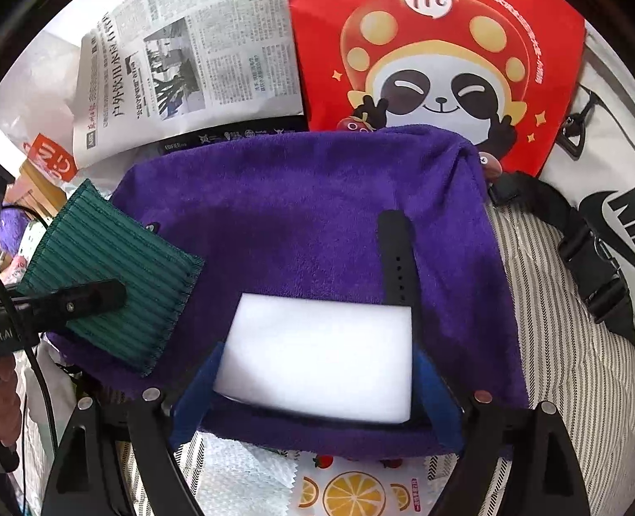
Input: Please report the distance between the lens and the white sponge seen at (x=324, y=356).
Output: Its depth is about 3.9 in.
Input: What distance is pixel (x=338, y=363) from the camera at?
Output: Looks like 3.8 in.
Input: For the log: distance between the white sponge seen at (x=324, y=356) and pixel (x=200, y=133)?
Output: They're about 11.1 in apart.
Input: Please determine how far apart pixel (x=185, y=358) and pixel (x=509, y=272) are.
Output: Estimated: 9.0 in.
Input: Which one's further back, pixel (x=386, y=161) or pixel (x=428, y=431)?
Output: Pixel (x=386, y=161), by depth.
